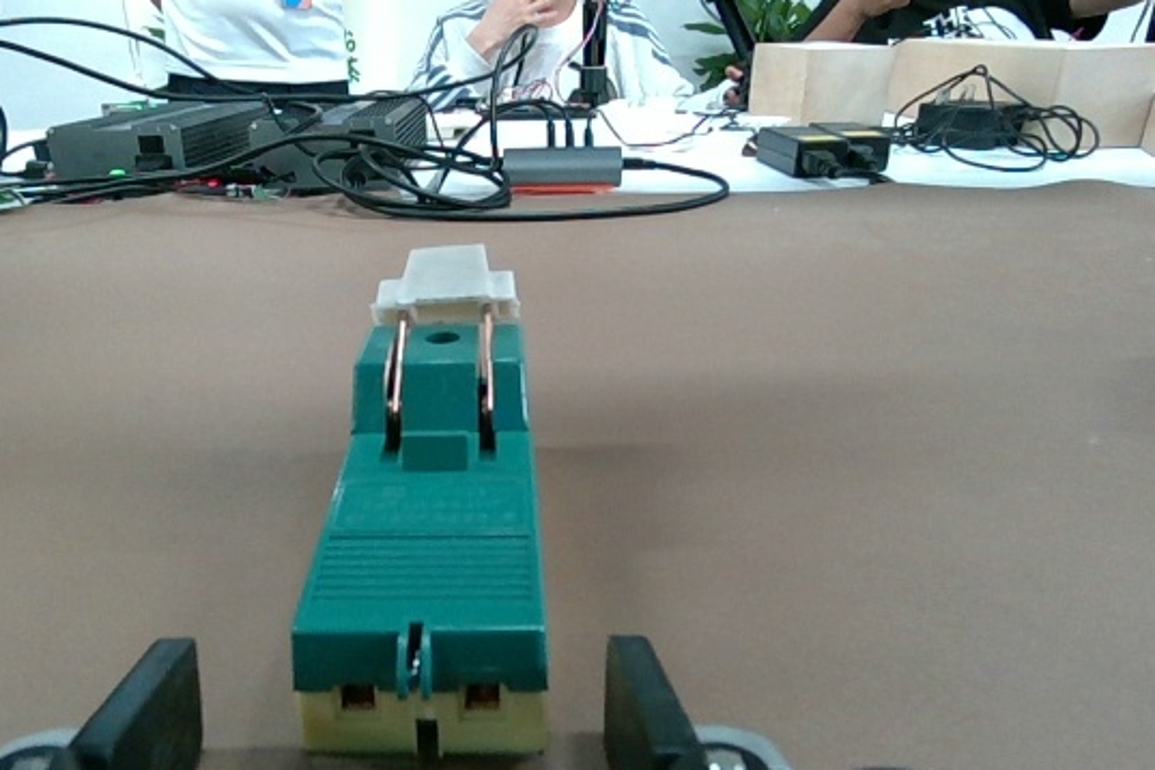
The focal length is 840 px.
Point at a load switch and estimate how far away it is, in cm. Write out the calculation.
Location: (422, 534)
Opposite edges: (330, 504), (539, 499)
Span in the image = √((539 - 330)² + (504 - 499)²) = 209 px
Real span ≈ 4.2 cm
Depth = focal length × real span / span in the image = 840 × 4.2 / 209 = 16.9 cm
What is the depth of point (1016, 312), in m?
0.353
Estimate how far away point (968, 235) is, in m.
0.476
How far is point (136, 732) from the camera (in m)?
0.124
